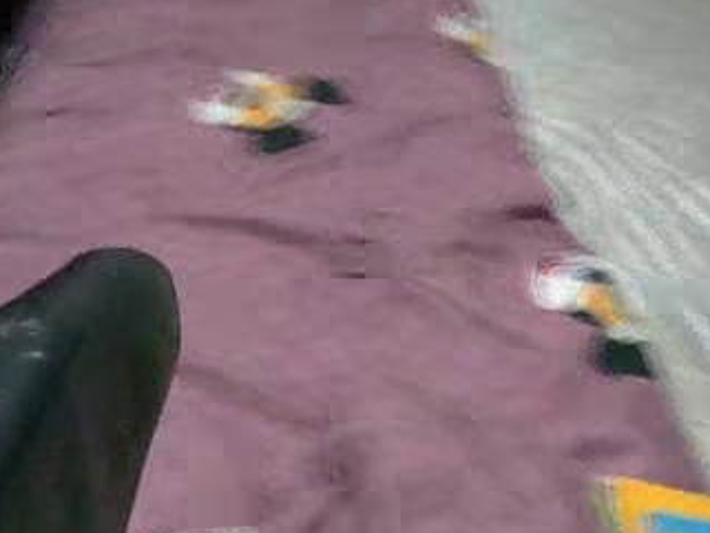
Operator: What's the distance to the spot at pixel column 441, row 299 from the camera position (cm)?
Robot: Close to 54 cm.
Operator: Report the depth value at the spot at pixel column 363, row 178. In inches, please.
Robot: 26 in from the camera.
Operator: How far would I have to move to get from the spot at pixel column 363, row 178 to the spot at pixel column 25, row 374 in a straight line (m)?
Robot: Straight line: 0.60 m.
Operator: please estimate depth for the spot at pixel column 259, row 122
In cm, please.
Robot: Close to 73 cm.
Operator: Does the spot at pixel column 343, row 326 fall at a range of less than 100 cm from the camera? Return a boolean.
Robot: true
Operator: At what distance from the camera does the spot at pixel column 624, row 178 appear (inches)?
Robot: 30 in.
